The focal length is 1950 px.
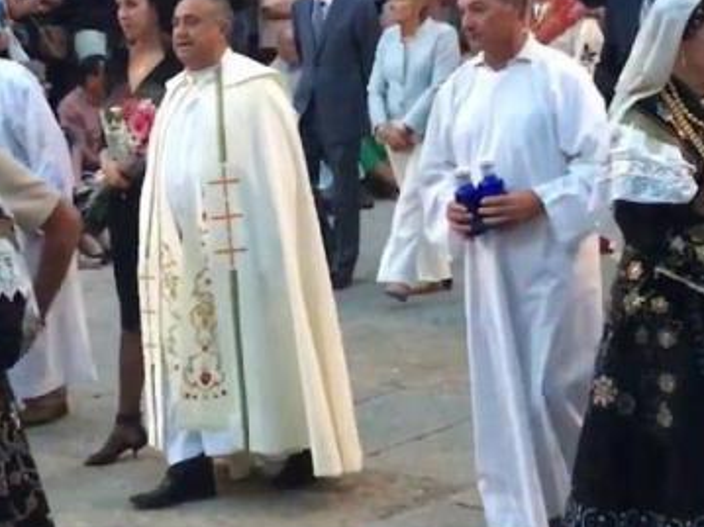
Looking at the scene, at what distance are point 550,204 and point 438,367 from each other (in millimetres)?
3205

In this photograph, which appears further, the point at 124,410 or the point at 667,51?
the point at 124,410

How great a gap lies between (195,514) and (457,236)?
154 centimetres

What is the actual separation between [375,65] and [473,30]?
500 centimetres

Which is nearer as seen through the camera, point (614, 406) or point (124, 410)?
point (614, 406)

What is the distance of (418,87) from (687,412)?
5.92m

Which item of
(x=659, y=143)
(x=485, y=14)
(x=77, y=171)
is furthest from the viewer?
(x=77, y=171)

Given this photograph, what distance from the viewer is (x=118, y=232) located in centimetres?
793

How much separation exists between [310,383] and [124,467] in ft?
3.48

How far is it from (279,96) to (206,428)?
1252 mm

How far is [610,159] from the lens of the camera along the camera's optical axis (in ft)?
18.0

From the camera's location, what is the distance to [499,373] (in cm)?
638

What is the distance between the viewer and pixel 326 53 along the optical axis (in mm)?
11906

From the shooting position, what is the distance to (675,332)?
5378mm

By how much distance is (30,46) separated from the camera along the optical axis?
1348 centimetres

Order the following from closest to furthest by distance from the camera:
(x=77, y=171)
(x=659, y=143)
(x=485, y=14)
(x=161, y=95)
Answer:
(x=659, y=143)
(x=485, y=14)
(x=161, y=95)
(x=77, y=171)

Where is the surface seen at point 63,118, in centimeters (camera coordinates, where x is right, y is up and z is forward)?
(-185, 93, 1238)

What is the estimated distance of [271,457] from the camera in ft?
24.0

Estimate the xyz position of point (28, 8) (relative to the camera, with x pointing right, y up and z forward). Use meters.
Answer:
(-2.26, 1.78, 13.45)

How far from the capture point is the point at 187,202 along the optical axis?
7166mm

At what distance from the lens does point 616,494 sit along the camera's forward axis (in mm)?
5473

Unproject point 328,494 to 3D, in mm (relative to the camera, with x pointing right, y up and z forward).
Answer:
(-89, -862, 7287)

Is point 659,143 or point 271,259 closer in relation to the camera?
point 659,143
